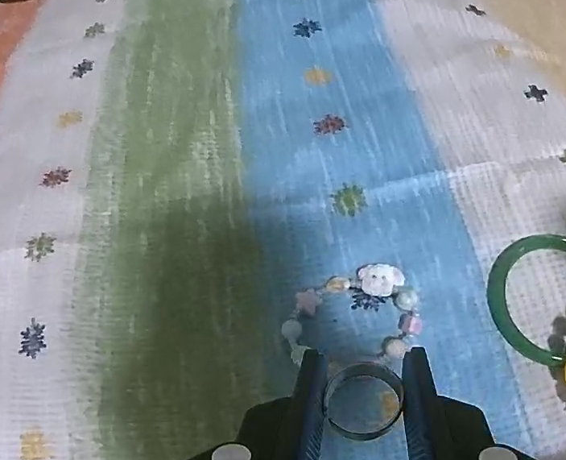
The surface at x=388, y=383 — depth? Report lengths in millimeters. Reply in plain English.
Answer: Along the camera's viewing axis, the surface at x=388, y=383 is 216 mm out.
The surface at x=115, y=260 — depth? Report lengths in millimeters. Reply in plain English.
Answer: Along the camera's viewing axis, the surface at x=115, y=260 is 269 mm out.
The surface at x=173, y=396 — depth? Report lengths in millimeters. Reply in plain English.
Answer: Along the camera's viewing axis, the surface at x=173, y=396 is 222 mm out.
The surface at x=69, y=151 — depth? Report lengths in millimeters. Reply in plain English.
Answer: Along the camera's viewing axis, the surface at x=69, y=151 is 323 mm out.
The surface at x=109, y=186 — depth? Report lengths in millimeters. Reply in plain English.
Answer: Along the camera's viewing axis, the surface at x=109, y=186 is 301 mm out.
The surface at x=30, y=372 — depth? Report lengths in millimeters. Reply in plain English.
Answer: Along the camera's viewing axis, the surface at x=30, y=372 is 234 mm out.
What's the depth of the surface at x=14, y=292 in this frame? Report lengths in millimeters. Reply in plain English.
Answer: In camera coordinates, the surface at x=14, y=292 has a depth of 262 mm.
